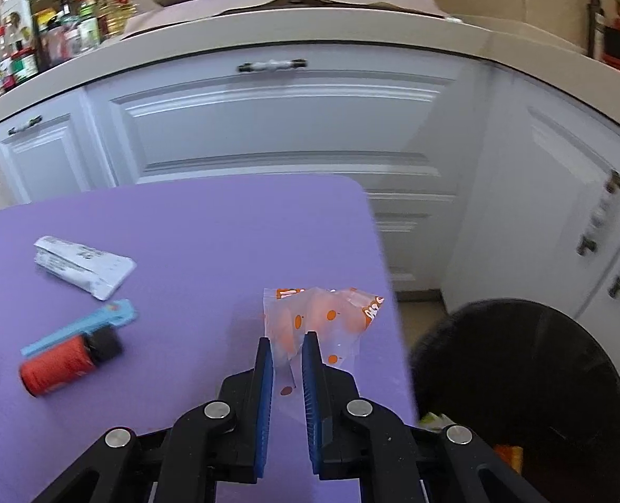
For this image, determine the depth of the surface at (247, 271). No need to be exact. 21 cm
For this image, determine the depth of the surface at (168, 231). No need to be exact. 25 cm
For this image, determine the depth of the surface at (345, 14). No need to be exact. 42 cm
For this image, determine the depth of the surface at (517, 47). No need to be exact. 36 cm
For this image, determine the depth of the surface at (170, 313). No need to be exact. 19 cm
